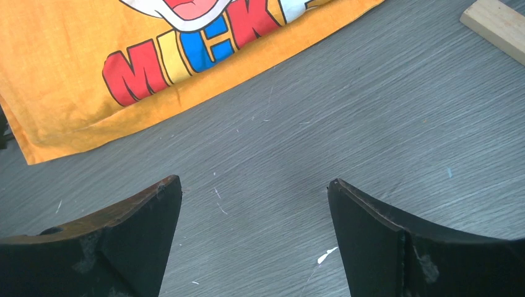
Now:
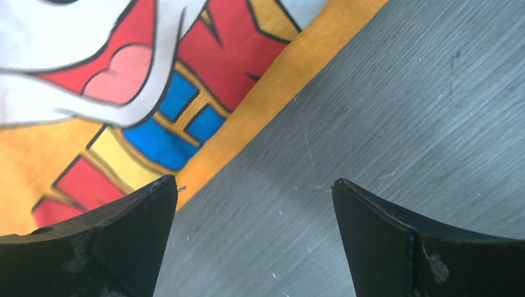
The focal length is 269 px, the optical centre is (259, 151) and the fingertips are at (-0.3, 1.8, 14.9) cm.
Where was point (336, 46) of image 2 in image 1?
[304, 45]
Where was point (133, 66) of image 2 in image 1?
[204, 4]
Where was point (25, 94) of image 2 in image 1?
out of view
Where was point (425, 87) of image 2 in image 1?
[339, 80]
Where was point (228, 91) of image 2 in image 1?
[241, 36]
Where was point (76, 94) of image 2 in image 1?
[169, 7]
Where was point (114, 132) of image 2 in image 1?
[176, 33]
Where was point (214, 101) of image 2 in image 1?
[232, 39]
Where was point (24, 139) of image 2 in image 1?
[132, 16]
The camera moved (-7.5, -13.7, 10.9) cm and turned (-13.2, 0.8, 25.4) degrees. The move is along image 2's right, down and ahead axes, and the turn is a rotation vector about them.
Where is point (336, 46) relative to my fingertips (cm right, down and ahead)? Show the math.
Match in image 1: (304, 45)
Lens distortion: small
Without the rotation = (304, 45) rotated by (13.2, -0.8, -25.4) degrees = (235, -43)
Parallax in x = 235 - 336 = -101 px
Pixels from centre = 235 - 259 = -24 px
Depth = (focal length * move right - pixels from centre * move ahead) / parallax = (269 * (-7.5) - (-24) * 10.9) / (-101) = (-2017.5 - (-261.6)) / (-101) = -1755.9 / (-101) = 17.4 cm
Right of the camera = (x - centre x) * depth / focal length = (336 - 259) * 17.4 / 269 = 5.0 cm
Down from the camera = (y - centre y) * depth / focal length = (46 - 151) * 17.4 / 269 = -6.8 cm
Offset = (right, down, depth) - fingertips = (5.0, -6.8, 17.4) - (-0.3, 1.8, 14.9) = (5.3, -8.6, 2.5) cm
Is that point where the fingertips would close? no
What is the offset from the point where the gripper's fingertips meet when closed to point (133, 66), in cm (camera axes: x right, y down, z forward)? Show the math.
Match in image 1: (204, 4)
Lens distortion: small
Without the rotation = (204, 4) rotated by (13.2, -0.8, -25.4) degrees = (109, -40)
Parallax in y = -40 - 66 = -106 px
Pixels from centre = -40 - 151 = -191 px
Depth = (focal length * move down - pixels from centre * move ahead) / parallax = (269 * (-13.7) - (-191) * 10.9) / (-106) = (-3685.3 - (-2081.9)) / (-106) = -1603.4 / (-106) = 15.1 cm
Right of the camera = (x - centre x) * depth / focal length = (133 - 259) * 15.1 / 269 = -7.1 cm
Down from the camera = (y - centre y) * depth / focal length = (66 - 151) * 15.1 / 269 = -4.8 cm
Offset = (right, down, depth) - fingertips = (-7.1, -4.8, 15.1) - (-0.3, 1.8, 14.9) = (-6.8, -6.6, 0.2) cm
Is that point where the fingertips would close? no
